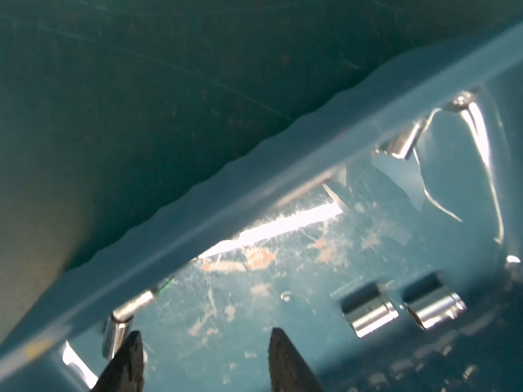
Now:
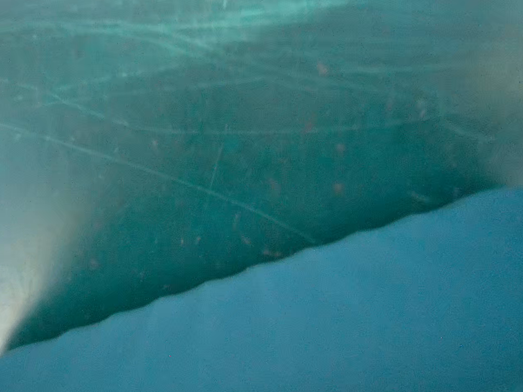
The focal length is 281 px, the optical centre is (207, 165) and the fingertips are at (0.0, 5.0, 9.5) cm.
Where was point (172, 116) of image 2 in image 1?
[145, 0]
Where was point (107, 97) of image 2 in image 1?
out of view
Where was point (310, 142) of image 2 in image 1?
[260, 19]
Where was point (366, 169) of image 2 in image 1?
[308, 42]
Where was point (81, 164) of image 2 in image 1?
[71, 49]
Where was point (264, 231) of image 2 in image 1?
[228, 103]
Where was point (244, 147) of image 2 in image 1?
[206, 27]
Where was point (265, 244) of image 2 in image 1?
[230, 115]
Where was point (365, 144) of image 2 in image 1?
[305, 19]
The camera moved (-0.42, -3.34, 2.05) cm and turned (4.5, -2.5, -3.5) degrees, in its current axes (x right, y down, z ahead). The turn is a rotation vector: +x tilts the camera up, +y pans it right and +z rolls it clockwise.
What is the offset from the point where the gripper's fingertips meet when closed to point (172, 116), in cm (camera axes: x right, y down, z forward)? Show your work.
Match in image 1: (145, 0)
Lens distortion: small, but non-square pixels can throw off triangulation
Depth ≈ 8.1 cm
Right of the camera = (x - centre x) * depth / focal length = (172 - 207) * 8.1 / 281 = -1.0 cm
Down from the camera = (y - centre y) * depth / focal length = (116 - 165) * 8.1 / 281 = -1.4 cm
From the fingertips = (right, down, depth) - fingertips = (-1.0, -1.4, 8.1) - (0.0, 5.0, 9.5) = (-1.0, -6.4, -1.4) cm
Between the fingers? no
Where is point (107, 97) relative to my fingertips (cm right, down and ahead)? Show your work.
Match in image 1: out of view, so can't triangulate
Depth ≈ 8.0 cm
Right of the camera = (x - centre x) * depth / focal length = (107 - 207) * 8.0 / 281 = -2.8 cm
Down from the camera = (y - centre y) * depth / focal length = (97 - 165) * 8.0 / 281 = -1.9 cm
From the fingertips = (right, down, depth) - fingertips = (-2.8, -1.9, 8.0) - (0.0, 5.0, 9.5) = (-2.8, -6.9, -1.5) cm
Between the fingers? no
